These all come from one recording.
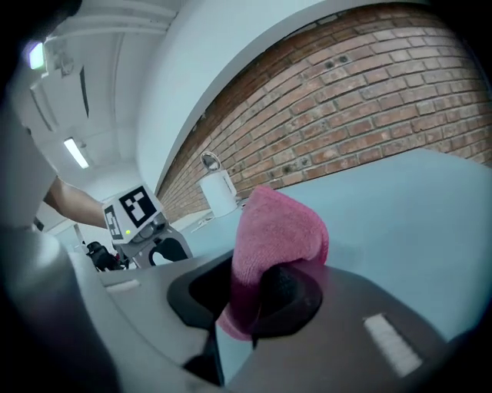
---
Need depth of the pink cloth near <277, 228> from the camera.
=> About 90 mm
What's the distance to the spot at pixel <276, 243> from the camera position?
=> About 81 mm
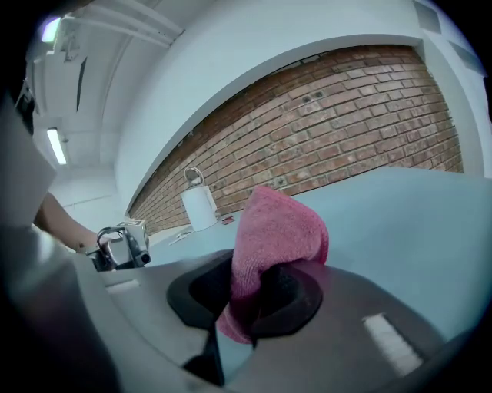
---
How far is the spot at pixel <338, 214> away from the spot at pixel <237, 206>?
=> About 572 mm
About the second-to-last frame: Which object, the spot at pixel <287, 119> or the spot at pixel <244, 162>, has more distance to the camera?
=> The spot at pixel <244, 162>
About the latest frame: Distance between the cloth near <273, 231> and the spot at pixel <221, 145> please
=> About 713 mm
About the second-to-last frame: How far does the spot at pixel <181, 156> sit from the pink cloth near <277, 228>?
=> About 1299 mm
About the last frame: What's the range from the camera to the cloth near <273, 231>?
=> About 84 mm
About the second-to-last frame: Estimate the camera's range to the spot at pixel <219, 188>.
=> About 576 mm
